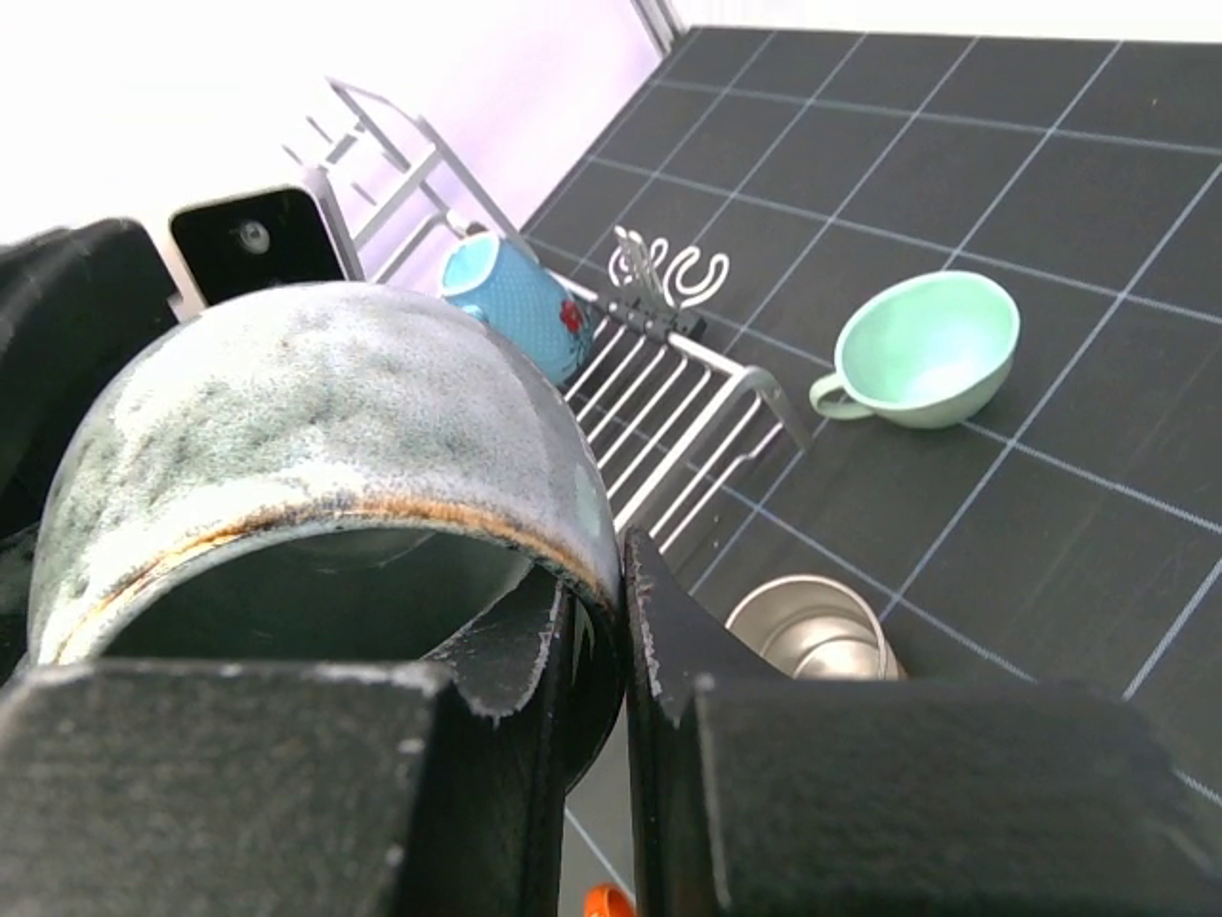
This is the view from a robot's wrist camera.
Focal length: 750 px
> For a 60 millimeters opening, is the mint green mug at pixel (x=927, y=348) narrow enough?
no
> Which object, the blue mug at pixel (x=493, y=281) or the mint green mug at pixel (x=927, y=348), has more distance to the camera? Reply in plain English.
Checking the blue mug at pixel (x=493, y=281) against the mint green mug at pixel (x=927, y=348), the farther from the camera turns out to be the blue mug.
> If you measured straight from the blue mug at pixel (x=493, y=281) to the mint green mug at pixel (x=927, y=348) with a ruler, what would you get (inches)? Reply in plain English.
The segment joining the blue mug at pixel (x=493, y=281) and the mint green mug at pixel (x=927, y=348) has a length of 11.1 inches.
